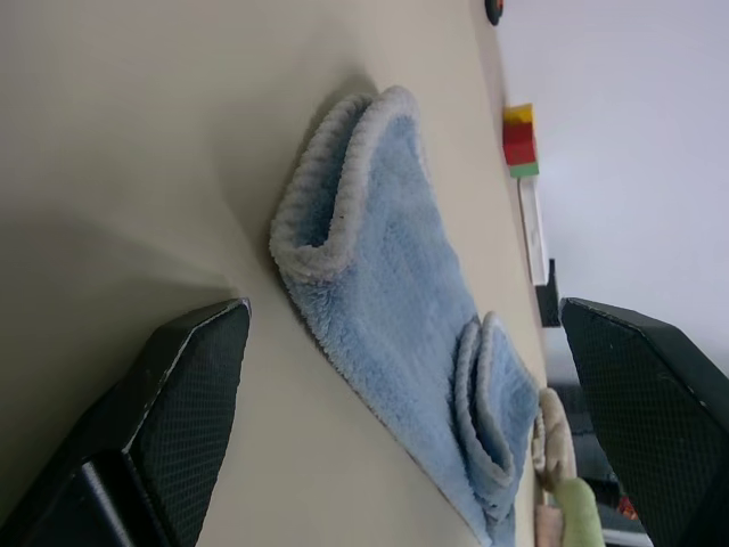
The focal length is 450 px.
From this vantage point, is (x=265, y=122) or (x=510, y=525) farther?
(x=510, y=525)

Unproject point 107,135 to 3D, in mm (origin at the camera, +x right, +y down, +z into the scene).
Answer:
(-42, -23, 72)

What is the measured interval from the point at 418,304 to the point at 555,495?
1.885 feet

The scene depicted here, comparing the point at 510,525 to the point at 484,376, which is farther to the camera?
the point at 510,525

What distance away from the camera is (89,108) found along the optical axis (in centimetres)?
7.0

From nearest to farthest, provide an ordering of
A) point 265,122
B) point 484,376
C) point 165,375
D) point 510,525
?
point 165,375 → point 265,122 → point 484,376 → point 510,525

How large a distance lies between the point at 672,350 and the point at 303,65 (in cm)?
10.7

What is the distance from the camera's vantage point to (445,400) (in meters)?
0.21

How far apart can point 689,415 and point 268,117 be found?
9.9 cm

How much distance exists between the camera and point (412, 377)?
6.69 inches

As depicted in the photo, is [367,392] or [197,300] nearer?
[197,300]

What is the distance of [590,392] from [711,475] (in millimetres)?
30

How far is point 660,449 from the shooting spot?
2.63 inches

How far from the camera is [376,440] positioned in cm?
15.0

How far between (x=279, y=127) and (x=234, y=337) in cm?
5.4

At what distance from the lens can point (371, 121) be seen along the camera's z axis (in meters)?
0.13

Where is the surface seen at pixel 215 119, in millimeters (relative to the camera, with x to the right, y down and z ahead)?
(-31, -33, 93)

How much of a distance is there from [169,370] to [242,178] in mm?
50

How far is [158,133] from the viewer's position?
0.266 feet

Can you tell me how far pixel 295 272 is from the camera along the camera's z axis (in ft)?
0.37

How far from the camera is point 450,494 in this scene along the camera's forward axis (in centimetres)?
22.0

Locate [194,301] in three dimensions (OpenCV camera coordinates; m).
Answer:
(-0.033, 0.005, 0.087)

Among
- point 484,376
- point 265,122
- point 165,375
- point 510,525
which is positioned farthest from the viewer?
point 510,525
